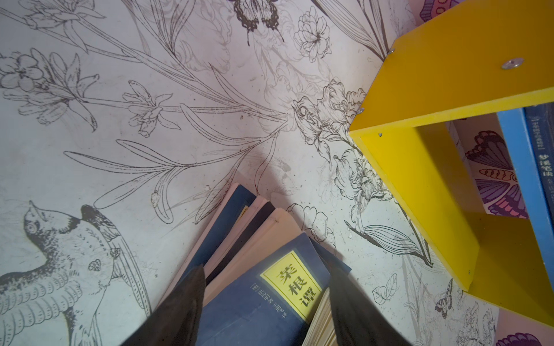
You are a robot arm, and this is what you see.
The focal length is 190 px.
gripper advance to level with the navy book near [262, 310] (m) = 0.031
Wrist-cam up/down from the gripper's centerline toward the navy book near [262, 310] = down
